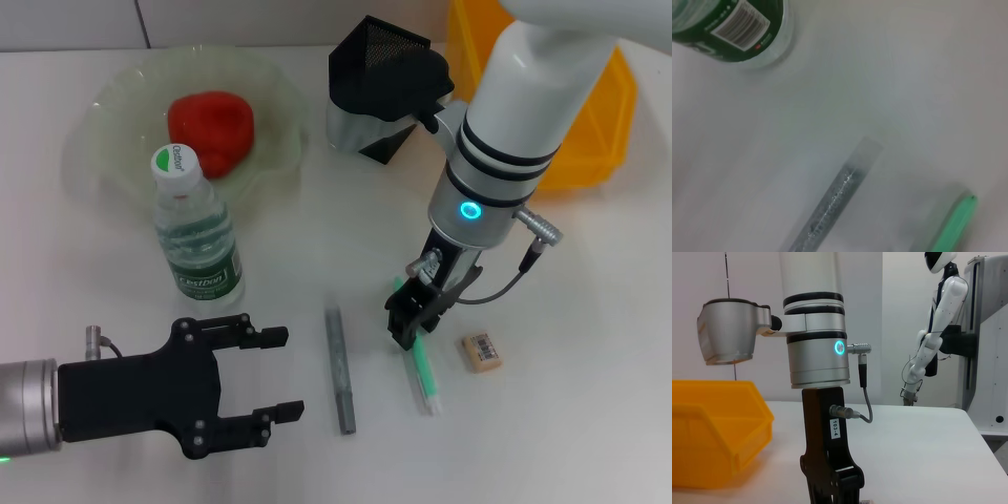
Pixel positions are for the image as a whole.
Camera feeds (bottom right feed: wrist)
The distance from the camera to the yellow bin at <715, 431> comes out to 0.4 metres.
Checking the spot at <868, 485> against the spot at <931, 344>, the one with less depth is the spot at <868, 485>.
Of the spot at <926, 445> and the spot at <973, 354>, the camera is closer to the spot at <926, 445>.
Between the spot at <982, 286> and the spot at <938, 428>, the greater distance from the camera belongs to the spot at <982, 286>.
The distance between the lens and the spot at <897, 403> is 2.5 metres.
